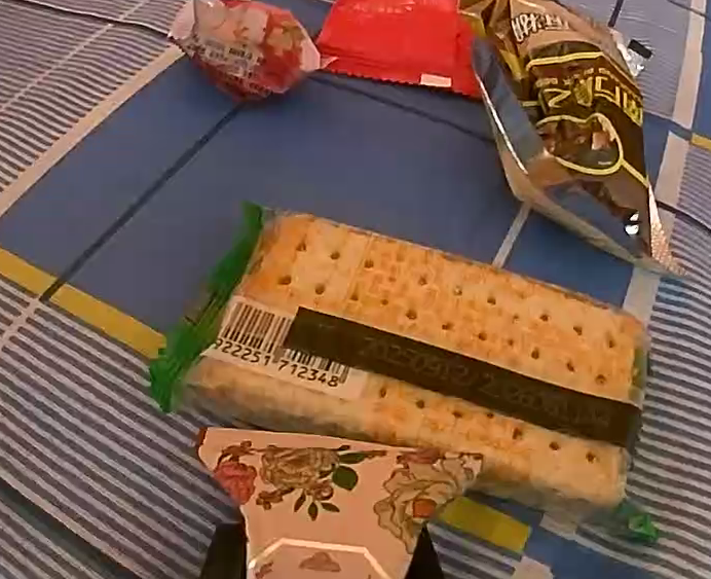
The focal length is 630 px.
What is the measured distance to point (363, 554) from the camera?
8.9 cm

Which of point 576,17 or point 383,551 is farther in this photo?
point 576,17

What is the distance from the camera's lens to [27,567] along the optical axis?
108 mm

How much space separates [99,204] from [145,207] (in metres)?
0.014

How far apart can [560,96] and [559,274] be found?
0.049m

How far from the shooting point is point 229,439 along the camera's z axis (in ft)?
0.367

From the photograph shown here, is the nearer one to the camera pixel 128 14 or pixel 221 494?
pixel 221 494

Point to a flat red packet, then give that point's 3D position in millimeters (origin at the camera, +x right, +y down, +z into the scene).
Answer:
[404,3], at (19, -105, 215)

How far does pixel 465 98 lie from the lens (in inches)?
7.97

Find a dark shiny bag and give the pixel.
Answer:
[577,112]

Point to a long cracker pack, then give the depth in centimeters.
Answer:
(411, 347), 12.5 centimeters

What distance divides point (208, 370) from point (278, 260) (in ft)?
0.096

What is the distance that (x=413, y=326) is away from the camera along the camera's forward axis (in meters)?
0.129

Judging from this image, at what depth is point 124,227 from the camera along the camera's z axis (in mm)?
163

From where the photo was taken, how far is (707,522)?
0.393ft

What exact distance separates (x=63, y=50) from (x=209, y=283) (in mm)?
137

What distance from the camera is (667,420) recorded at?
0.135 meters

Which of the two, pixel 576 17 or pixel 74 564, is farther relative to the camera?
pixel 576 17

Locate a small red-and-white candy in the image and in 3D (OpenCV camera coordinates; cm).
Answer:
(242, 46), at (-3.2, -7.3, 17.7)

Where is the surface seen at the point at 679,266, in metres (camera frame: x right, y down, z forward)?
(0.092, -0.009, 0.162)

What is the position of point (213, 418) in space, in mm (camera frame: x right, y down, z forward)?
(-30, 27, 130)
